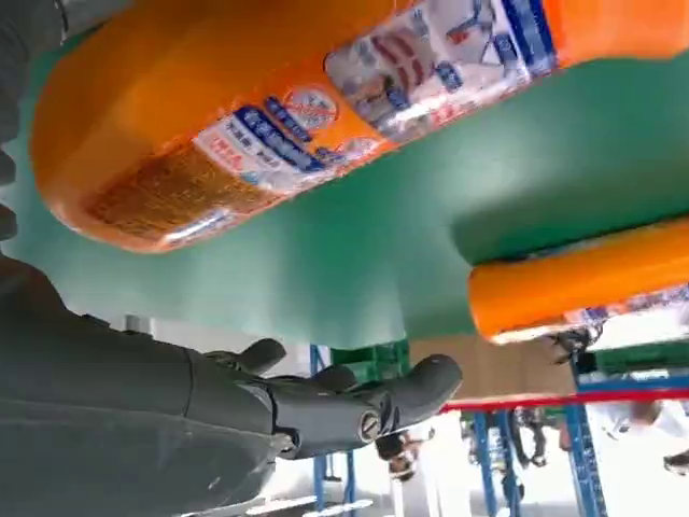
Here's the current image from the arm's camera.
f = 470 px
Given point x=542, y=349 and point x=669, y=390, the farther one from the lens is point x=669, y=390.
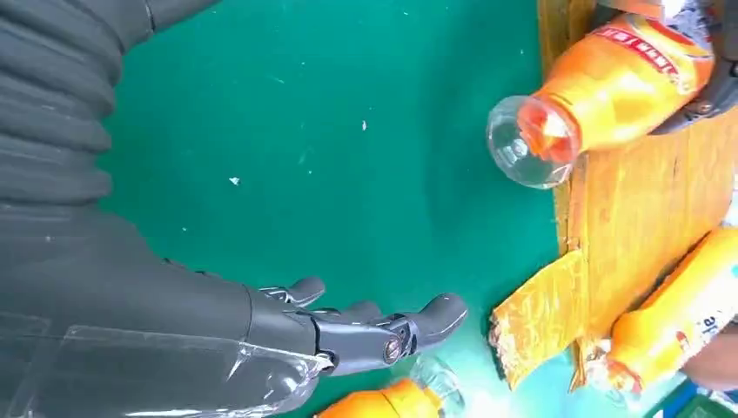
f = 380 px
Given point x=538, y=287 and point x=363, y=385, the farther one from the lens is point x=538, y=287.
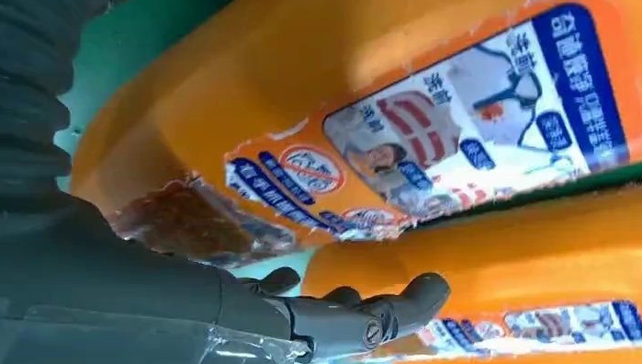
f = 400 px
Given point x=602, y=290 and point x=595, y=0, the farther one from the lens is point x=602, y=290.
